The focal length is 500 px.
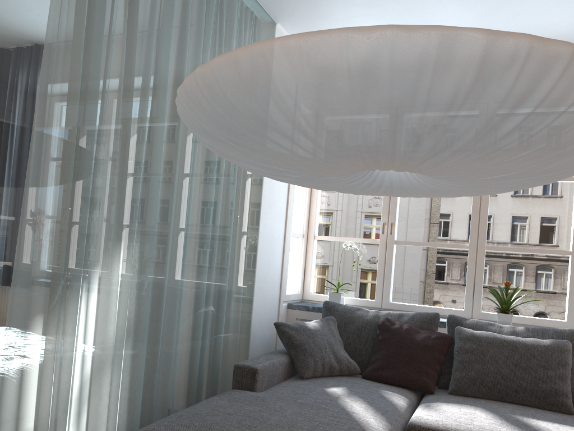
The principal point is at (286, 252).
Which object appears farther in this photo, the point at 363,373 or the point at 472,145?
the point at 363,373

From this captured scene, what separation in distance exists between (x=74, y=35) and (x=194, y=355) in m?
1.69

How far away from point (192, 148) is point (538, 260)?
56.6 m

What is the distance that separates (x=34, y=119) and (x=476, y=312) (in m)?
3.20

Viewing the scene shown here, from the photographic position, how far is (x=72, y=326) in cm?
195

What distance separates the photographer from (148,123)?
228cm

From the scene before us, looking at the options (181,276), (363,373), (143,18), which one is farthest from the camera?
(363,373)

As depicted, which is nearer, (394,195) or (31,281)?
(31,281)

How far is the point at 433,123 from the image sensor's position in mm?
1142

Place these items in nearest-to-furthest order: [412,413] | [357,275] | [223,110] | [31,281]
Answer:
1. [223,110]
2. [31,281]
3. [412,413]
4. [357,275]

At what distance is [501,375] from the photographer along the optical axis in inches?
113

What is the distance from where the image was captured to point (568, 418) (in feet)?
8.64

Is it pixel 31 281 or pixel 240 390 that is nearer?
pixel 31 281

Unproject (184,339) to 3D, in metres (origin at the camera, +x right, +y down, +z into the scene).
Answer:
(-0.55, 0.47, 2.67)

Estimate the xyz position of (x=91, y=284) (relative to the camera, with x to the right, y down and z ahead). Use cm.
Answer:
(-80, 13, 203)

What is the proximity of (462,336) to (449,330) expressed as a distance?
0.18 metres

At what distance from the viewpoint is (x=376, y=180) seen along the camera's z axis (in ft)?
6.00

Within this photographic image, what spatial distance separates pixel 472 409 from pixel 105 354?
189 cm

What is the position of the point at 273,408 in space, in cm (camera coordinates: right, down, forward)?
(-7, 74, 236)

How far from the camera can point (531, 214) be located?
53.1 m

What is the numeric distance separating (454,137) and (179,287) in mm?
1769

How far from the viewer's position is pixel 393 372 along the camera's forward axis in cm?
306

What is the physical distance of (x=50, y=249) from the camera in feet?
5.99
